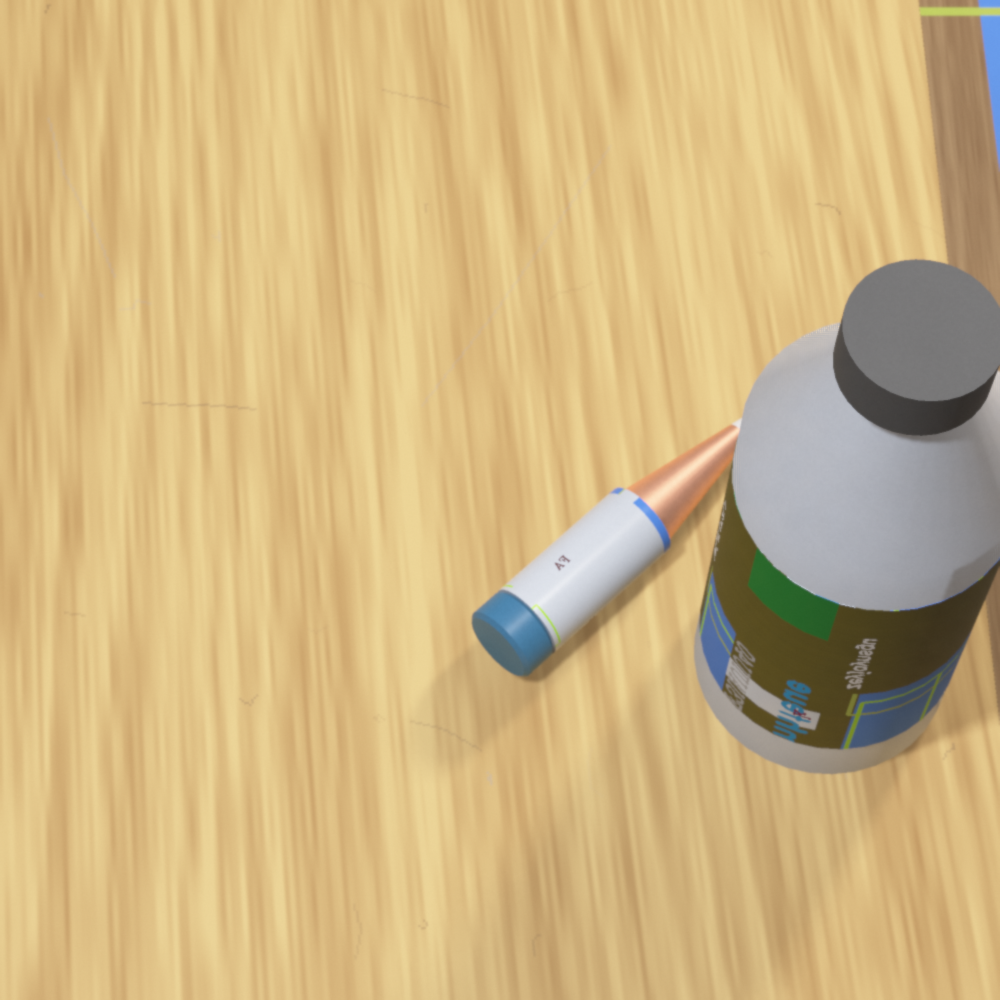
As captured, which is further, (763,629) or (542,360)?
(542,360)

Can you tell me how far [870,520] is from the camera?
52.4 centimetres

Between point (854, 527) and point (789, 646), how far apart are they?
0.167ft

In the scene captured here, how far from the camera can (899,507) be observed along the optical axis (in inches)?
20.52

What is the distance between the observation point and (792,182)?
0.69 meters

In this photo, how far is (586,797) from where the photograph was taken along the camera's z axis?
2.022ft

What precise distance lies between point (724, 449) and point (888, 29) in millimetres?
140

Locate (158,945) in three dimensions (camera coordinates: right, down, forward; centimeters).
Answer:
(-7.4, 9.6, 59.8)

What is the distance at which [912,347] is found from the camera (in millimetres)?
502

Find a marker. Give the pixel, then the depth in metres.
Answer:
(597,558), 0.623 metres

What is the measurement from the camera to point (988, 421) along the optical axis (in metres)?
0.52

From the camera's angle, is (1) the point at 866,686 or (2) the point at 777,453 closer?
(2) the point at 777,453

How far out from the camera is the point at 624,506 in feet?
2.06

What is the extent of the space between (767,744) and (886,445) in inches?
4.72

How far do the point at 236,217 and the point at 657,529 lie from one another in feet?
0.45

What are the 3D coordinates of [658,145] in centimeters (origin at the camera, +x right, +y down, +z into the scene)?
(4.0, -8.9, 69.7)

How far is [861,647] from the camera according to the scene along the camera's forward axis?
0.56 meters

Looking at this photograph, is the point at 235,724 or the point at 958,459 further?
the point at 235,724
